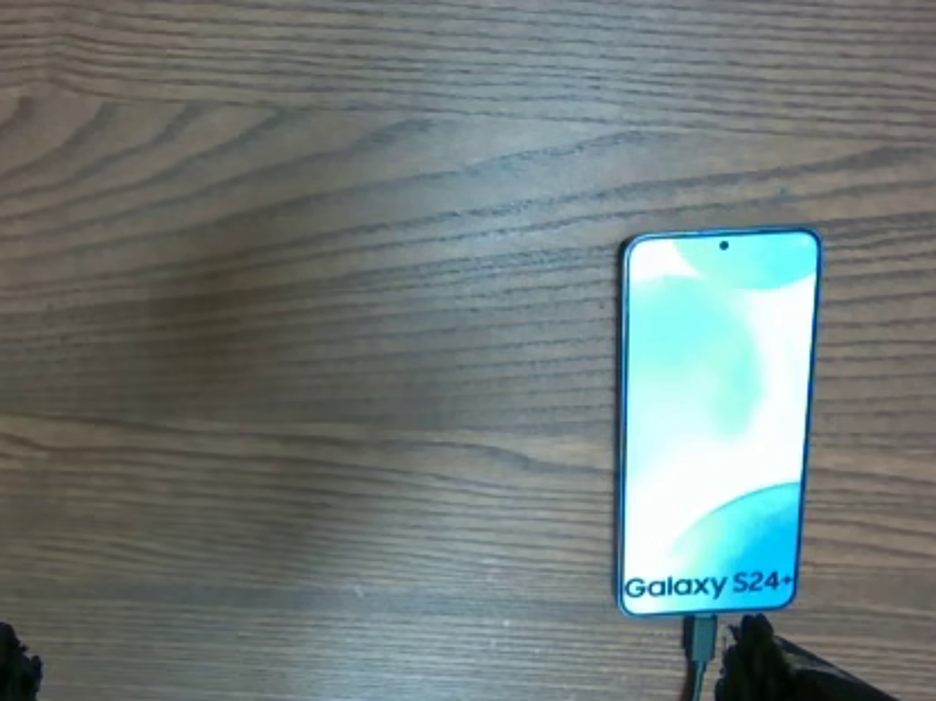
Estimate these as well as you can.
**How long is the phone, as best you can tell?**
15.6 centimeters

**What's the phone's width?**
7.5 centimeters

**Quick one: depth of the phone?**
27.7 centimeters

